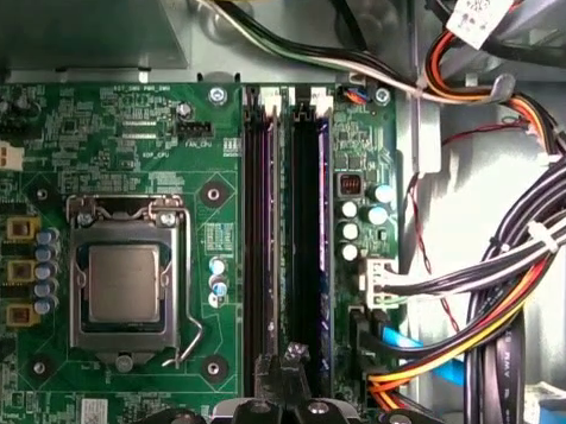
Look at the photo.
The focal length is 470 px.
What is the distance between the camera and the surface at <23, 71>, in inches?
Roughly 8.2 in from the viewpoint.
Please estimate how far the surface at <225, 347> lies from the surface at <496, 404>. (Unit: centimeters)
Straight line: 10.5 cm.
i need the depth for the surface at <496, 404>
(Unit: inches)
Somewhere near 6.2 in.
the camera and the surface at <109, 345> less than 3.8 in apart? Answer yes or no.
No
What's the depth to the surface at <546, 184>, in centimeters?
Around 16.3 cm.
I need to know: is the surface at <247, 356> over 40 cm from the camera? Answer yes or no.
No
